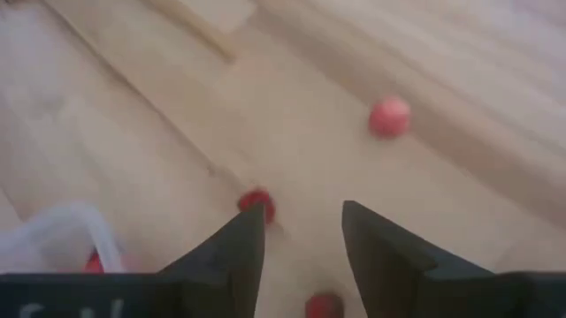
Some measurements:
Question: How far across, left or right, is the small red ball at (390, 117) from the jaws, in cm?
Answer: 6.5 cm right

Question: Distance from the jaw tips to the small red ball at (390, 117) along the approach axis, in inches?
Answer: 3.9 in

